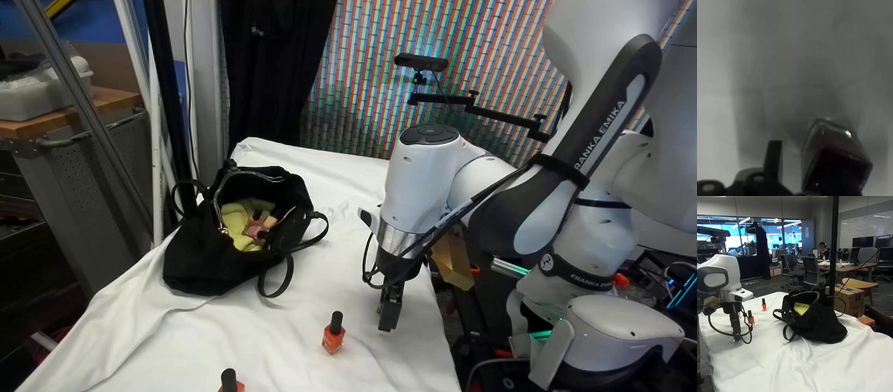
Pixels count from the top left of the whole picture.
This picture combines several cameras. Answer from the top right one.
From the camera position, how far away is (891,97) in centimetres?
17.0

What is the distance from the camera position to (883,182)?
183mm

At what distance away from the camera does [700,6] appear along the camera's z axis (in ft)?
0.527

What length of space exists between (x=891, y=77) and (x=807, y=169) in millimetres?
72

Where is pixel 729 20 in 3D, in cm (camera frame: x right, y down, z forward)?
(-3.5, -4.2, 16.2)

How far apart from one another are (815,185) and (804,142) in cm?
4.0

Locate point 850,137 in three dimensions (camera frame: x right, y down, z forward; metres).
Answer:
(0.031, 0.022, 0.164)

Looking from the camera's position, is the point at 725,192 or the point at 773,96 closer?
the point at 725,192

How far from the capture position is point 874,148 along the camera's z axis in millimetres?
178

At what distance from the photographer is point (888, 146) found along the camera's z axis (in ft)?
0.581

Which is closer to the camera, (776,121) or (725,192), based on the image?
(725,192)

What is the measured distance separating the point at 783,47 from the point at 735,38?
2.7 cm

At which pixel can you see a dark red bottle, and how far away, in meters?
(836,147), 0.136 meters

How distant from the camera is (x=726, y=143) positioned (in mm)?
178

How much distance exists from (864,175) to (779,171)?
0.126 feet

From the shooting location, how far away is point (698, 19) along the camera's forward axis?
6.39 inches

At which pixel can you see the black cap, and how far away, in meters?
(841, 187), 0.117 meters

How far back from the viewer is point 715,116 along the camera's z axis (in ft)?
0.571
